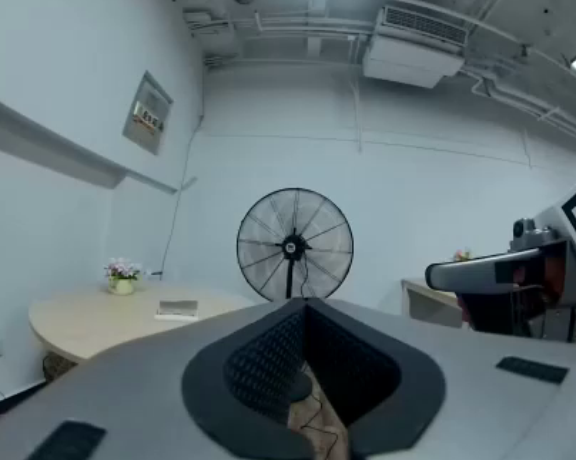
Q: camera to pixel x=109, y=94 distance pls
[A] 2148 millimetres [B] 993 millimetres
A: B
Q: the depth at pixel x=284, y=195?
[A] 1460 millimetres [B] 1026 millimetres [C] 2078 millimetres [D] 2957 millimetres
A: A
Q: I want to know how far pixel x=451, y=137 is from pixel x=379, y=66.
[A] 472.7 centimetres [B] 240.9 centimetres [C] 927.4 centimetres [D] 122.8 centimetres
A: D
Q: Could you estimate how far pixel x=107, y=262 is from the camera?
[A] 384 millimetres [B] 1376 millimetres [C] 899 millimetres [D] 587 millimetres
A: B
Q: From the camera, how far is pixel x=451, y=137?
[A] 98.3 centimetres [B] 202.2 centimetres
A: B
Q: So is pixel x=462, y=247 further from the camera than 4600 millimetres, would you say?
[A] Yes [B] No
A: B
